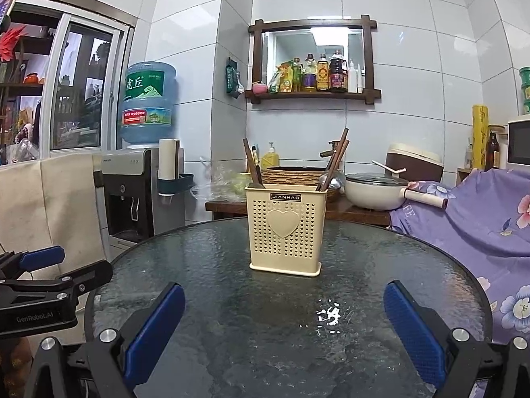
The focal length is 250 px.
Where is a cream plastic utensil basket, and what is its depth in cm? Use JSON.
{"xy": [284, 214], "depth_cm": 42.7}
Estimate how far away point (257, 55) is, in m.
1.307
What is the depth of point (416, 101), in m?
1.170
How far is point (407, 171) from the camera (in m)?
1.038
